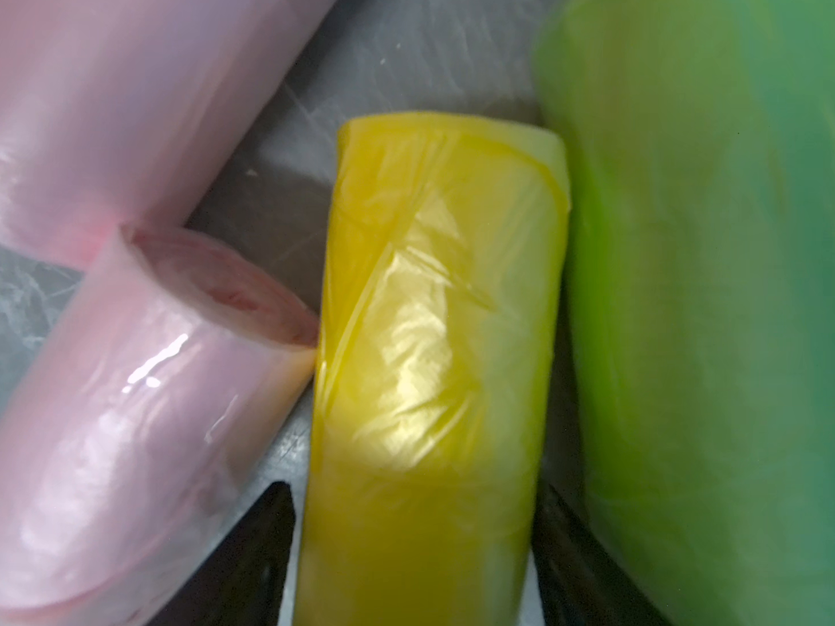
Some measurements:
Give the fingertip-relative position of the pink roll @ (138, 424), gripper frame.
Move the gripper 46 millimetres left, 39 millimetres up and 15 millimetres back.
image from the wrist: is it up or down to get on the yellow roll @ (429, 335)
Needs to go up.
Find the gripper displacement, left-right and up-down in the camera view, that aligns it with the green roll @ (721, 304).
54 millimetres right and 55 millimetres up, then it's aligned.
